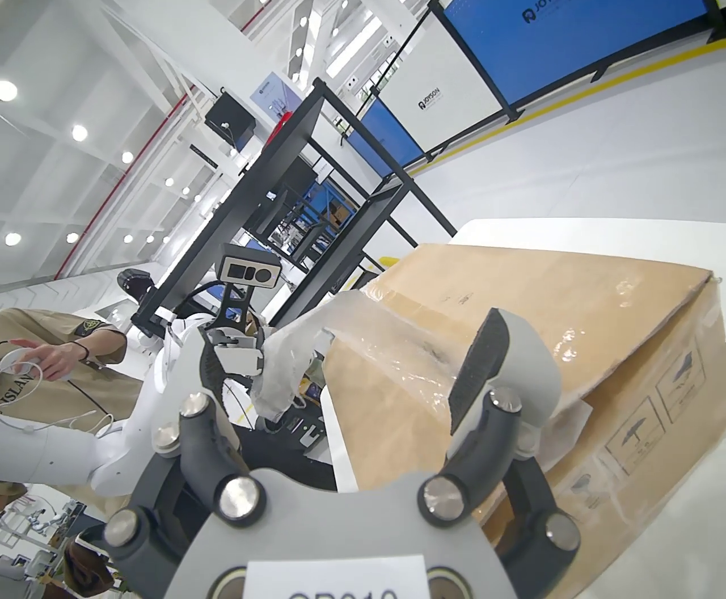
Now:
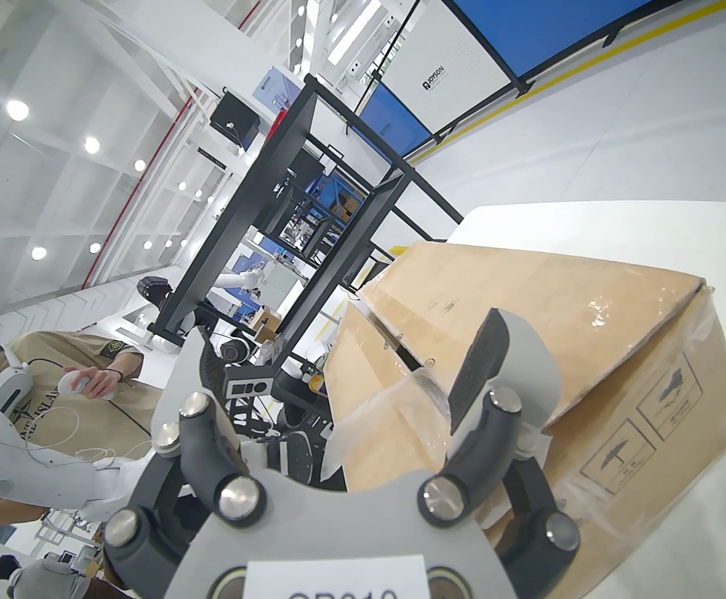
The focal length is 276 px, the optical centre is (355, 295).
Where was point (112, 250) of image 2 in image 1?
[90, 241]
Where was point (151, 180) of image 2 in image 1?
[138, 173]
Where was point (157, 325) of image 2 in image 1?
[142, 317]
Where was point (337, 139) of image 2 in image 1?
[333, 148]
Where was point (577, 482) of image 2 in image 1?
[601, 457]
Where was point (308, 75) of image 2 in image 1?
[317, 79]
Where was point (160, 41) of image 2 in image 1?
[161, 35]
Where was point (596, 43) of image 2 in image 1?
[585, 78]
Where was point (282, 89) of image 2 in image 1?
[281, 95]
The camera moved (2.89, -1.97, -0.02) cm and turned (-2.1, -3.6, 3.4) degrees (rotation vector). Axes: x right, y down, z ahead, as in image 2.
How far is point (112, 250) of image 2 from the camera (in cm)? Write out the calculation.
Same point in image 1: (90, 241)
Lens distortion: too large to triangulate
Depth by eye ≈ 437.6 cm
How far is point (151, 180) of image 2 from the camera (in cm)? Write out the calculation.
Same point in image 1: (138, 173)
Lens distortion: too large to triangulate
Depth by eye ≈ 428.0 cm
